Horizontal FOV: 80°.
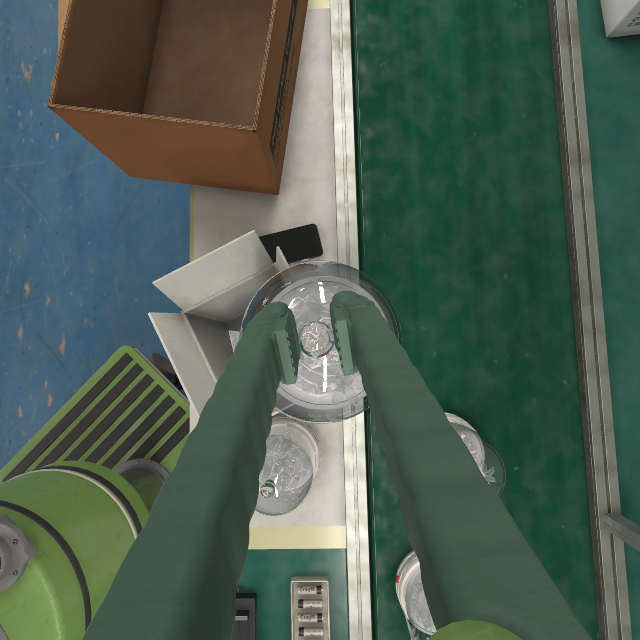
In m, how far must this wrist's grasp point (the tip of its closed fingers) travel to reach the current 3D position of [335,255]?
0.597

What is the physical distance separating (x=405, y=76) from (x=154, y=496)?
3.771 ft

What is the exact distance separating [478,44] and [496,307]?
23.12 inches

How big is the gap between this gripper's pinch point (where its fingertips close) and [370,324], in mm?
55

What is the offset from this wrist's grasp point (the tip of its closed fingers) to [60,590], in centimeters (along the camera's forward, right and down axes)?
(26.8, -34.1, 35.2)

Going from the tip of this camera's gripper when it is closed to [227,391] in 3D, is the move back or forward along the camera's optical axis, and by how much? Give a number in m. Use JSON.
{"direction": "back", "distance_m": 0.089}

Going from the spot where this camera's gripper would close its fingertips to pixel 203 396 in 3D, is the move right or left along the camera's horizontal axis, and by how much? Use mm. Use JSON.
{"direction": "left", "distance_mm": 153}

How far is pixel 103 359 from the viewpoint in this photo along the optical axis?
1.573 m

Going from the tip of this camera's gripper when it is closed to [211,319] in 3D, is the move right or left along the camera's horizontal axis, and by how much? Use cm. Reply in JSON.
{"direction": "left", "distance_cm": 19.9}

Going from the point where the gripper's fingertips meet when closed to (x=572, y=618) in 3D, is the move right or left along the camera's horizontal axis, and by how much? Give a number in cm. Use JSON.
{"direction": "right", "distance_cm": 4.0}

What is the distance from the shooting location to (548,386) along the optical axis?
30.54 inches

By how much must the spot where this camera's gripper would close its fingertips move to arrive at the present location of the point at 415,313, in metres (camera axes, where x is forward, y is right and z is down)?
(0.563, 0.204, -0.020)

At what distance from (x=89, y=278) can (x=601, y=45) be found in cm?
182.2

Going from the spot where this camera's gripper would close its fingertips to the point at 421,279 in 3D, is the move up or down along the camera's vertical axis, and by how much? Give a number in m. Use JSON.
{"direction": "up", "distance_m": 0.093}

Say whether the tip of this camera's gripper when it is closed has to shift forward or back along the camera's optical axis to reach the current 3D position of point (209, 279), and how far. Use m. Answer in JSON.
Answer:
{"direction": "forward", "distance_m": 0.306}

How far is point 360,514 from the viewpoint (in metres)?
0.757

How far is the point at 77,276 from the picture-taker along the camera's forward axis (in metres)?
1.605

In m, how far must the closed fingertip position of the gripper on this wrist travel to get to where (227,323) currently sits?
0.602

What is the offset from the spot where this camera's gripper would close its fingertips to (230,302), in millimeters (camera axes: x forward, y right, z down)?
(422, -152, -37)

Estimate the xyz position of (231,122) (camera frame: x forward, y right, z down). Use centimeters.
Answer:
(83.8, -19.6, -43.8)
